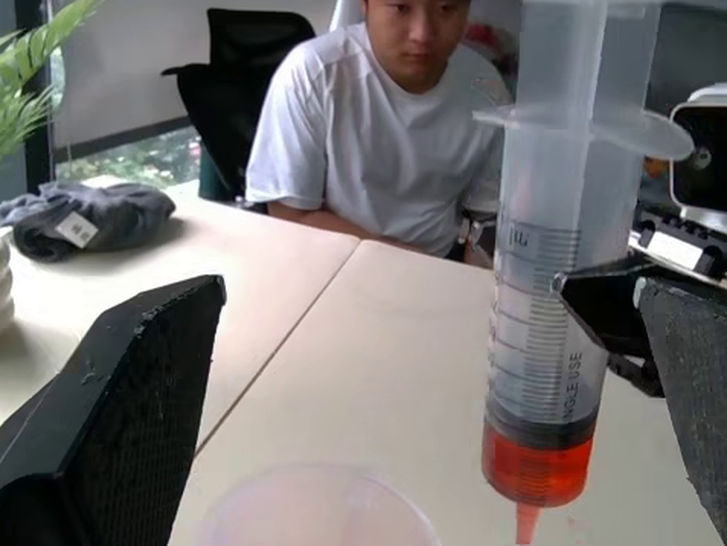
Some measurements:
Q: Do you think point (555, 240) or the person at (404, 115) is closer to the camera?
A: Point (555, 240)
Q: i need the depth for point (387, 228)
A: Approx. 1061 mm
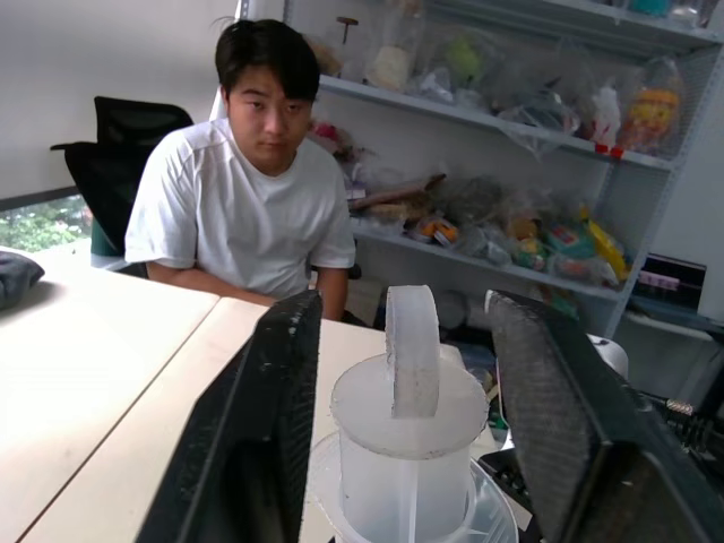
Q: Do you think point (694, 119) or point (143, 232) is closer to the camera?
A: Point (143, 232)
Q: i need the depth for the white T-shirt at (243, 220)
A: Approx. 923 mm
